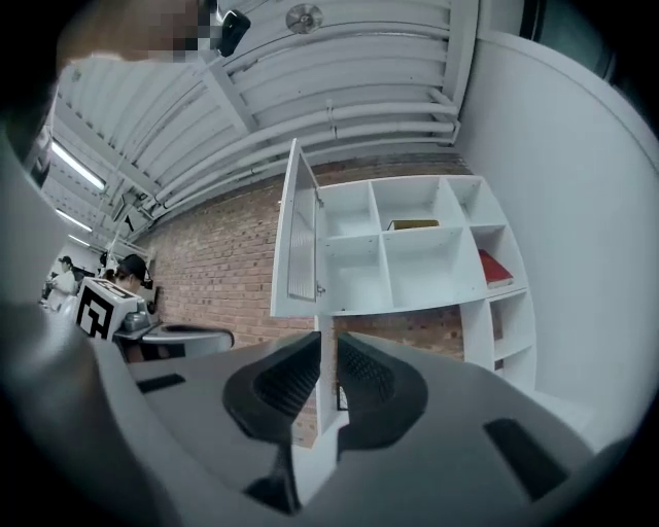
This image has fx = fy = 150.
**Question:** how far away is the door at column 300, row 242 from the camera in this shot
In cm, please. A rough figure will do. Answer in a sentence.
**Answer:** The image puts the door at column 300, row 242 at a depth of 49 cm.

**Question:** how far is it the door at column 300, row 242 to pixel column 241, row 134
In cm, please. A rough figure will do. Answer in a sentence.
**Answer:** The door at column 300, row 242 and pixel column 241, row 134 sit about 140 cm from each other.

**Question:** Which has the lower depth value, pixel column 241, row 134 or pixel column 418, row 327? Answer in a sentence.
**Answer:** Between pixel column 241, row 134 and pixel column 418, row 327, the one that comes first in depth is pixel column 418, row 327.

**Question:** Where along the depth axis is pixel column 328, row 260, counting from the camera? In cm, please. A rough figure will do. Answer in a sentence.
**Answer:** The depth of pixel column 328, row 260 is 86 cm.

